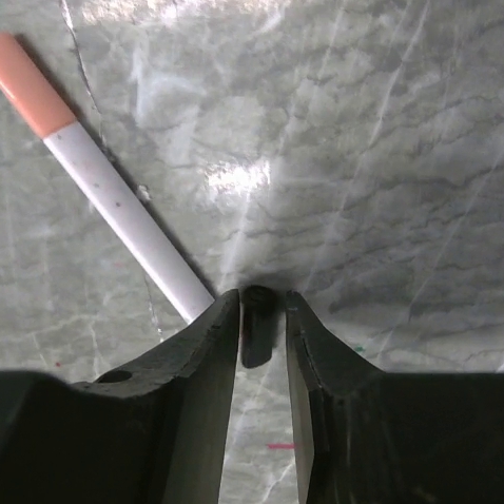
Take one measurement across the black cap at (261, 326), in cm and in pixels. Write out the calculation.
Actual size ≈ 1.3 cm
Edges: (242, 327), (277, 326)
Apparent size = √((277 − 242)² + (327 − 326)²) = 35 px
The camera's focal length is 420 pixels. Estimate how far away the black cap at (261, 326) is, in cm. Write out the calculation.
Distance from the camera = focal length × actual size / apparent size = 420 × 1.3 / 35 = 15.6 cm
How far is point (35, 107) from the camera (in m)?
0.123
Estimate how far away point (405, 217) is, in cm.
12.7
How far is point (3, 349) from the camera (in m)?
0.201
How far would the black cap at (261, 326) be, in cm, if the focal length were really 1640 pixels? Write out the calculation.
Distance from the camera = focal length × actual size / apparent size = 1640 × 1.3 / 35 = 60.9 cm
